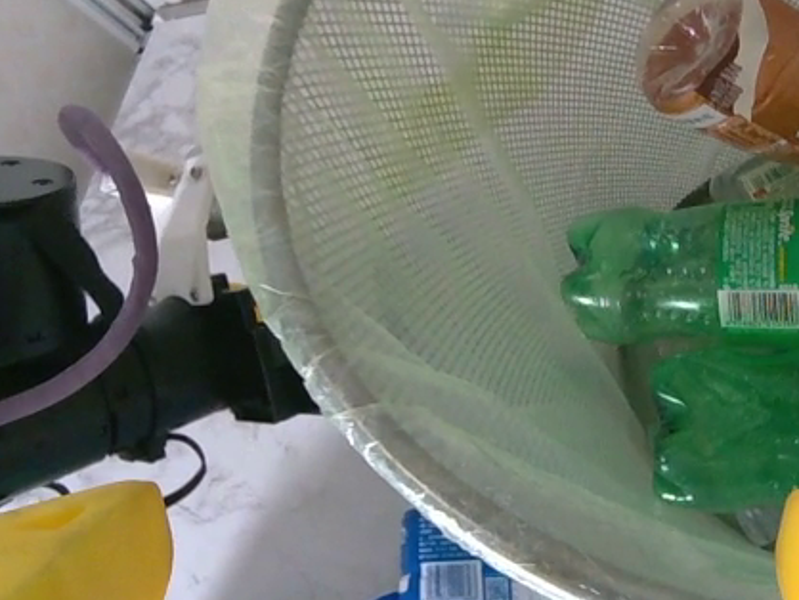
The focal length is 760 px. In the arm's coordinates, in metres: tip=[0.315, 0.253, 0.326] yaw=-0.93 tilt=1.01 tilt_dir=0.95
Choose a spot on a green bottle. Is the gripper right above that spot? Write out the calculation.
Green bottle: at (769, 272)
Where the gripper would land: (554, 550)
Offset right in the picture: about 0.033 m
Offset up in the picture: about 0.110 m
Picture right, in the arm's axes = (cos(yaw), sin(yaw)) = (cos(-0.93), sin(-0.93)) = (0.598, -0.802)
Picture up, in the arm's axes = (-sin(yaw), cos(yaw)) = (0.802, 0.598)
Move = offset right * picture right + offset up * picture up = 0.033 * (0.598, -0.802) + 0.110 * (0.802, 0.598) = (0.108, 0.039) m
New position = tip + move = (0.315, 0.253) + (0.108, 0.039) = (0.423, 0.292) m
Distance to move = sqrt(0.108^2 + 0.039^2) = 0.115 m
Lined up (within 0.02 m)? 0.115 >= 0.02, so no
